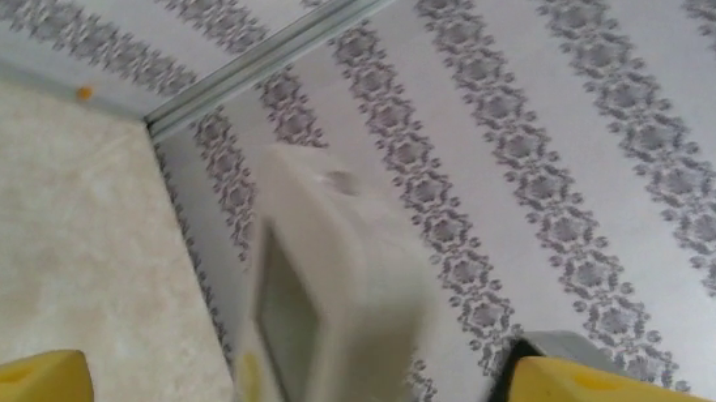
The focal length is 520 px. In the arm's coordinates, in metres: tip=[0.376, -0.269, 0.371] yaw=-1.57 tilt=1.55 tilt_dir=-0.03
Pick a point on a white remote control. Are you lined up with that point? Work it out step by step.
White remote control: pixel (336, 306)
Going straight down, the gripper lands at: (289, 384)
Gap right in the image ≈ -0.020 m, after correcting for the viewing angle (in raw pixels, the point is right of the landing spot)
Gap up in the image ≈ -0.010 m, after correcting for the viewing angle (in raw pixels, the point is above the landing spot)
Image right, in the arm's axes = (cos(yaw), sin(yaw)) = (cos(-1.57), sin(-1.57)) = (0.001, -1.000)
Image up, in the arm's axes = (-sin(yaw), cos(yaw)) = (1.000, 0.001)
Move = gap right * image right + gap up * image up = -0.020 * (0.001, -1.000) + (-0.010) * (1.000, 0.001) = (-0.010, 0.020) m
Target = tip + move = (0.376, -0.269) + (-0.010, 0.020) = (0.366, -0.249) m
Length of the move = sqrt((-0.010)^2 + 0.020^2) = 0.022 m
Lined up (within 0.02 m)? 0.022 >= 0.02, so no
